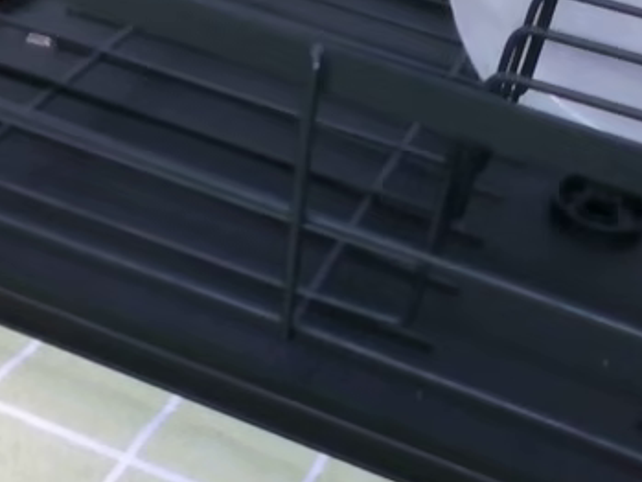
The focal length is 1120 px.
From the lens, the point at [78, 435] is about 27.1 cm away.
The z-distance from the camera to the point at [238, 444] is 27.6 cm.
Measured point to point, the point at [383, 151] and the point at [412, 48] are 7.9 cm apart.
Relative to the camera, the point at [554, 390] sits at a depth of 29.5 cm.
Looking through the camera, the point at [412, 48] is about 43.0 cm away.
